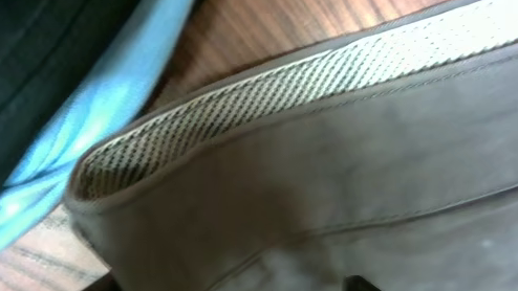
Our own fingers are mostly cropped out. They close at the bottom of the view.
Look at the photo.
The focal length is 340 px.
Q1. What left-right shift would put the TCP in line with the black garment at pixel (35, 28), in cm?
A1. 4.3 to the left

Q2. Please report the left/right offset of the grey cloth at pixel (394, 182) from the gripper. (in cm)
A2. 5.0 to the right

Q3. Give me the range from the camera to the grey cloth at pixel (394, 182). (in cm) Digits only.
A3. 10.7

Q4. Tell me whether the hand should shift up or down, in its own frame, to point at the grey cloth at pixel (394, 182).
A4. up

